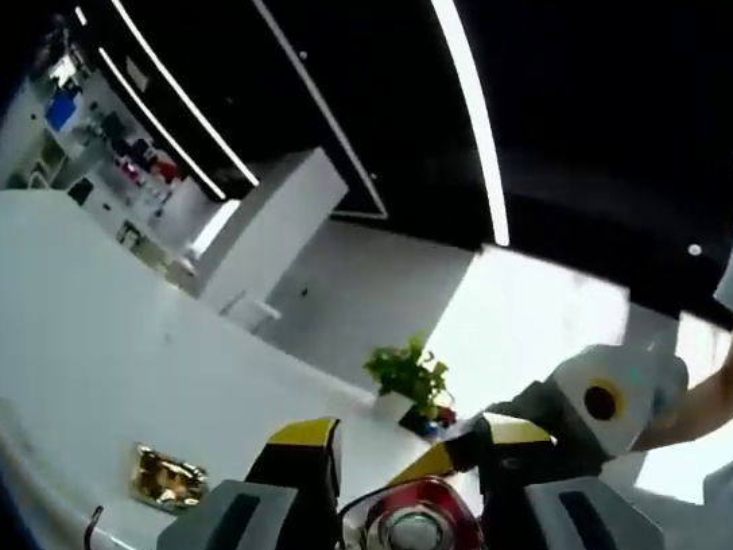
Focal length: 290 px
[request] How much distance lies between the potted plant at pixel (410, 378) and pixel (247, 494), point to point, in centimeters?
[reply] ~102.5 cm
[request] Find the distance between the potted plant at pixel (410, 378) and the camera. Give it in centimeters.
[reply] ~100.6 cm
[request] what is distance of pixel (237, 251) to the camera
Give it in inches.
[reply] ~96.8 in
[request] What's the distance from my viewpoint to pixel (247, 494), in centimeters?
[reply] ~5.4 cm
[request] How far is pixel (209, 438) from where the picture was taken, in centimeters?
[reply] ~22.0 cm
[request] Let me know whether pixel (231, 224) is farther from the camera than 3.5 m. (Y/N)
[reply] N
